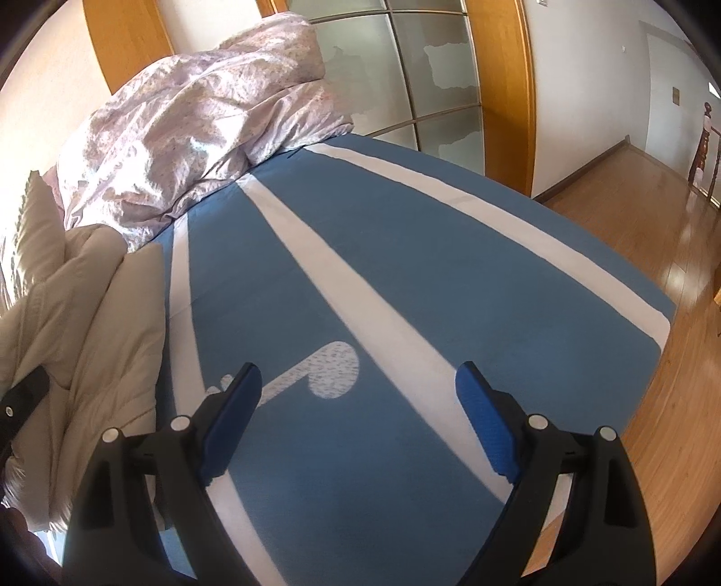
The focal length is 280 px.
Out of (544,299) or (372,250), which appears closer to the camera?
(544,299)

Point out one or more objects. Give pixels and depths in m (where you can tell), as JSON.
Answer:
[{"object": "jacket", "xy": [81, 325]}, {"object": "bed", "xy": [451, 280], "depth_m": 0.166}, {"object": "crumpled lilac duvet", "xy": [194, 135], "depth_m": 0.336}]

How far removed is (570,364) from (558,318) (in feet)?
0.098

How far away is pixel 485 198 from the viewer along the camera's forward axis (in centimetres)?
21.4

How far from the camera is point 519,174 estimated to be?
1.104 metres

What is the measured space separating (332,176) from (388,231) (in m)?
0.144

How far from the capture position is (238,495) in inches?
4.17

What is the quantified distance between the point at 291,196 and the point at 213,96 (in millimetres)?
275

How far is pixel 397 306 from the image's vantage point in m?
0.164

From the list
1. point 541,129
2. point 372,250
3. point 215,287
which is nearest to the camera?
point 372,250

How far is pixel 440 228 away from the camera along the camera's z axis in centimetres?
20.1

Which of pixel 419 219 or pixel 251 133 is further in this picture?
pixel 251 133

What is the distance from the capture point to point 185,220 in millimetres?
369

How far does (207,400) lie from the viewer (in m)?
0.079

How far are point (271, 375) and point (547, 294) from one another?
172 mm

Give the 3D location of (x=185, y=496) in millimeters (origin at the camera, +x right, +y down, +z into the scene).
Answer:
(-39, 46, 40)

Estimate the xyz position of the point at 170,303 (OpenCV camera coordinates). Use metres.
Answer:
(-0.188, 0.008, 0.229)

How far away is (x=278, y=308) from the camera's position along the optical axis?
18.6 centimetres
